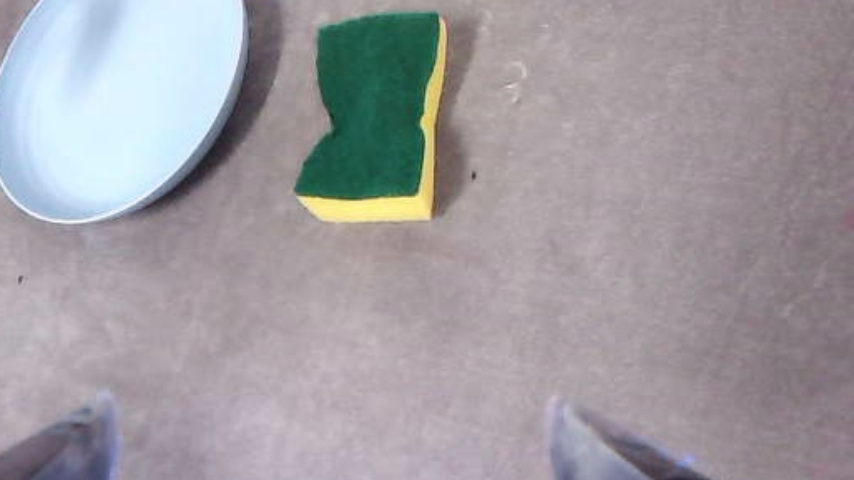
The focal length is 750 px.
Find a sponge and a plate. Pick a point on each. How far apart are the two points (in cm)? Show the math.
Sponge: at (368, 171), depth ≈ 35.3 cm
Plate: at (120, 72), depth ≈ 48.5 cm
Difference across the image ≈ 17.5 cm
Depth difference = 48.5 - 35.3 = 13.2 cm
Distance = √(difference across the image² + depth difference²) = √(17.5² + 13.2²) = 21.9 cm
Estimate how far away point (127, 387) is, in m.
0.423
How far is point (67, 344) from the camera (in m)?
0.451
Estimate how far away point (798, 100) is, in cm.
31.2
